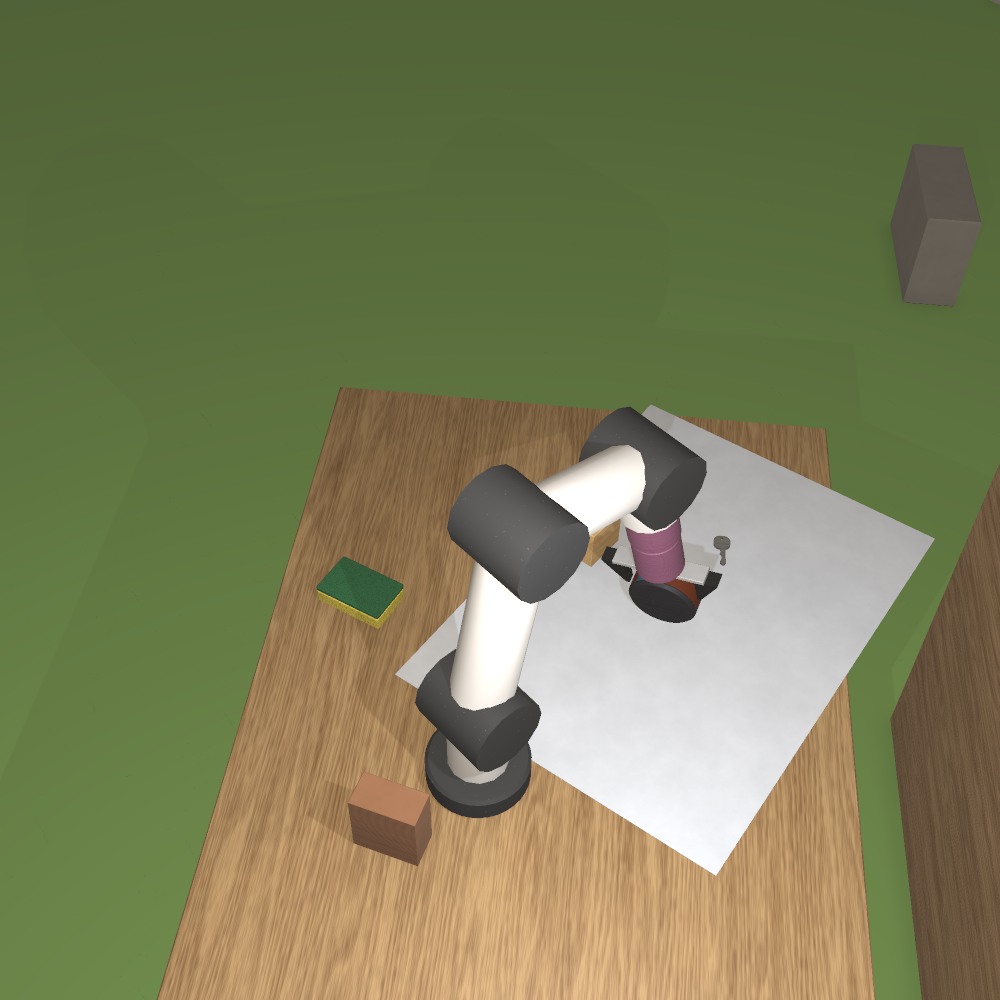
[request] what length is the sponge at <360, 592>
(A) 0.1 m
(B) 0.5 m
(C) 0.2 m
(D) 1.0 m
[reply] A
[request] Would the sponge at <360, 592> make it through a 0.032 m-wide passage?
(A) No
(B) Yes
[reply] A
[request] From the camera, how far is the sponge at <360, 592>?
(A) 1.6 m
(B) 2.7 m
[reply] A
